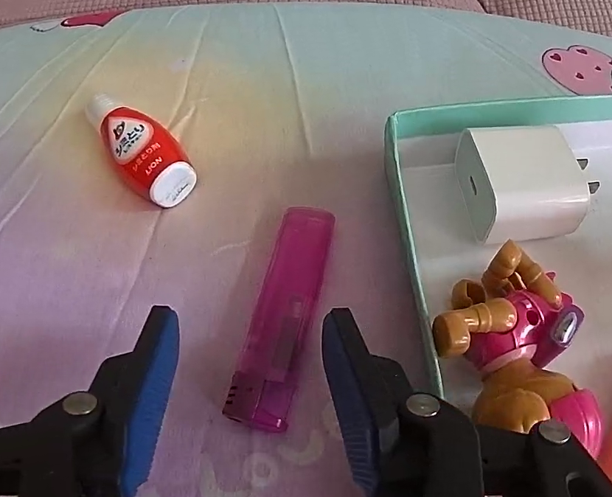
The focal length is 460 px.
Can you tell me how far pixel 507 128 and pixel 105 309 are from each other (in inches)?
6.49

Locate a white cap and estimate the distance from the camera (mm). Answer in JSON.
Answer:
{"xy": [101, 107], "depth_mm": 191}

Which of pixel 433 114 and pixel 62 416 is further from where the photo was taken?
pixel 433 114

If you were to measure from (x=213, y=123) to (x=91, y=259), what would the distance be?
0.08 metres

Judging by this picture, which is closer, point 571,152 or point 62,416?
point 62,416

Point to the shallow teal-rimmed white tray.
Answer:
(408,196)

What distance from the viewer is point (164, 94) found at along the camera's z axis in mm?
212

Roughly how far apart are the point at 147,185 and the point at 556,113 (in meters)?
0.17

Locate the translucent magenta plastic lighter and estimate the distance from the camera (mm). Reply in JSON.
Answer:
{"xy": [282, 321], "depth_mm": 146}

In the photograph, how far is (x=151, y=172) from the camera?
0.17 metres

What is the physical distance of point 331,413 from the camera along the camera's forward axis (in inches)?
5.34

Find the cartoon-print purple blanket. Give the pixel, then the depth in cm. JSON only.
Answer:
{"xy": [32, 240], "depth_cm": 16.9}

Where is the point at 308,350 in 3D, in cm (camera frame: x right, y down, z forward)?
(0.1, 3.3, 14.6)

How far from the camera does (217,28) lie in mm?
244

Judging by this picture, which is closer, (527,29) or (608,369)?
(608,369)

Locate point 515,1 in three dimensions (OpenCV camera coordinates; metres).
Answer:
(0.186, -0.200, 0.315)

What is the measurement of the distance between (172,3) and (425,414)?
33.7 centimetres

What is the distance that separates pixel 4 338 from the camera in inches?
5.82

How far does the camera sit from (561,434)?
0.241 ft

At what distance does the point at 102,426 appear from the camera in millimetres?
73

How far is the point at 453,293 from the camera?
14.3cm
